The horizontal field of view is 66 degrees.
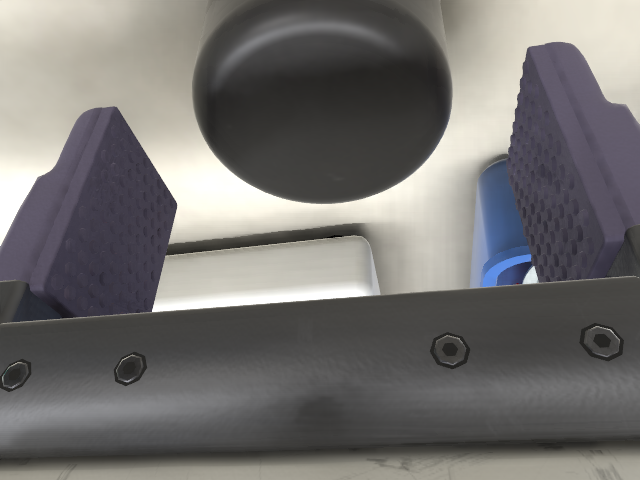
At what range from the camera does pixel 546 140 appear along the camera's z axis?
0.097 metres

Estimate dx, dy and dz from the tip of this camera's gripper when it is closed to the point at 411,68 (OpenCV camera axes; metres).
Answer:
(0.020, -0.013, -0.014)

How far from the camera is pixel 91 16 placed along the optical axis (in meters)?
0.175

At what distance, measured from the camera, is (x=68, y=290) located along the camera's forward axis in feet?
0.315

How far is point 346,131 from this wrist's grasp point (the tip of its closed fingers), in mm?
6

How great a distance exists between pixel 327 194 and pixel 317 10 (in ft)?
0.185

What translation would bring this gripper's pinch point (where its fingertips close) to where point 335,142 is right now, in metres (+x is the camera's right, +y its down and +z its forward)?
(0.003, 0.000, 0.004)

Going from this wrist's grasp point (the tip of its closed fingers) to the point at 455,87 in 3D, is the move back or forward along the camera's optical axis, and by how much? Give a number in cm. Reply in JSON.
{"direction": "forward", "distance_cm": 6.7}

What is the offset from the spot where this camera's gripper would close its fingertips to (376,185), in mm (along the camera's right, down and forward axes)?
(16, 10, 17)

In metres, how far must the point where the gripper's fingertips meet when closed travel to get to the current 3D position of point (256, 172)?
0.024

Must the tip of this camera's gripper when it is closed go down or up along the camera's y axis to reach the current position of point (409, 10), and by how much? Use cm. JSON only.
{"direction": "up", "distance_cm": 2.5}

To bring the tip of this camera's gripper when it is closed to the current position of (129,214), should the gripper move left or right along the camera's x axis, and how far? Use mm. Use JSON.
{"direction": "left", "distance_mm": 47}

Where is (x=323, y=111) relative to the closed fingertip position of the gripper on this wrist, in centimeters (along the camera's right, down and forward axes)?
(0.0, -0.6, -0.4)

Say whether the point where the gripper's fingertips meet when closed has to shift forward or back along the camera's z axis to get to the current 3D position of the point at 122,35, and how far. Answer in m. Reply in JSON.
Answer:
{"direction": "forward", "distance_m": 0.052}

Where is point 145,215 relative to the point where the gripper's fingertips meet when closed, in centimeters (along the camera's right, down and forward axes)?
(-4.6, 2.0, 0.0)

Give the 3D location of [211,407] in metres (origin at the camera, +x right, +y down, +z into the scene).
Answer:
(-0.014, 0.021, 0.063)

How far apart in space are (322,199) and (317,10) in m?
0.059

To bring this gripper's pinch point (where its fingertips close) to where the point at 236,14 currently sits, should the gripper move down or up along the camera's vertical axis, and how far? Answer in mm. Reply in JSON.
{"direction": "up", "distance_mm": 24}

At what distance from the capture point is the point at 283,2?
10.6 cm

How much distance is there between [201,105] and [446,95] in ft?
0.201
